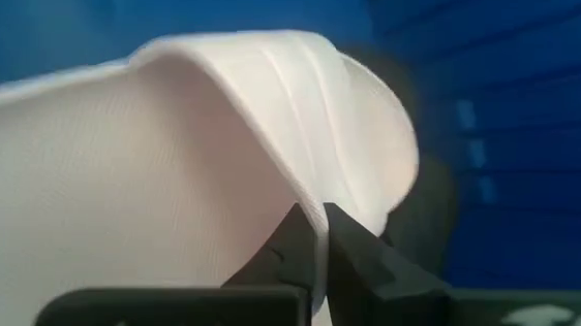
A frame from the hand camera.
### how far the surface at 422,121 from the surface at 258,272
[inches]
10.7 in

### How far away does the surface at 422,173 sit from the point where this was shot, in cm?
28.2 cm

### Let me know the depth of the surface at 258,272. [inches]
2.4 in

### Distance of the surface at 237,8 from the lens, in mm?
228 mm

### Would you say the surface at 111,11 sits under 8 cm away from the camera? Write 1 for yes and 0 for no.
0

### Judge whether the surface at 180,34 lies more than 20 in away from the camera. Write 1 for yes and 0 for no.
0

